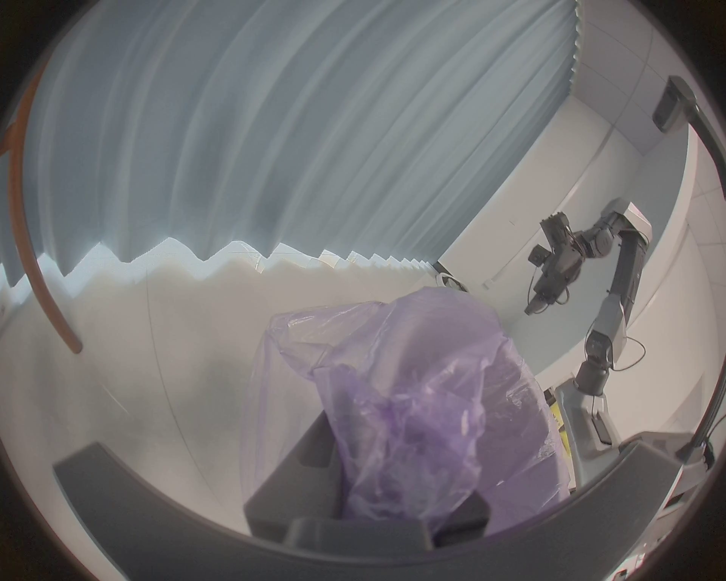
Can you tell if the point at (399, 215) is closer to the camera than the point at (261, 187)? Yes or no?
no
Pick the nearer of the point at (431, 196) and the point at (200, 221).
the point at (200, 221)
So how far away from us is the point at (231, 400) in this picture?
around 11.5 in
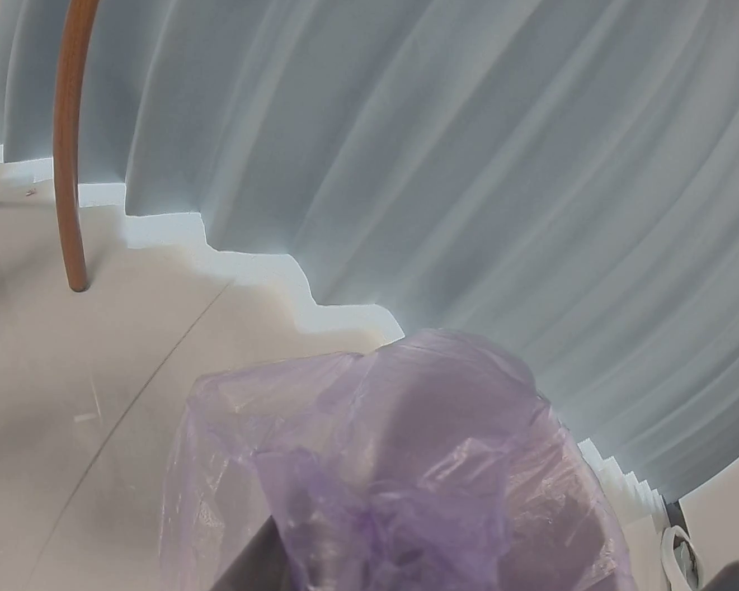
Can you tell if the point at (407, 261) is closer to the camera than the point at (502, 187)? Yes or no?
no
Pick the nearer of the point at (170, 197) and the point at (159, 121).
the point at (159, 121)
So how far away from us is the point at (268, 208) in this picture?
around 17.5 in
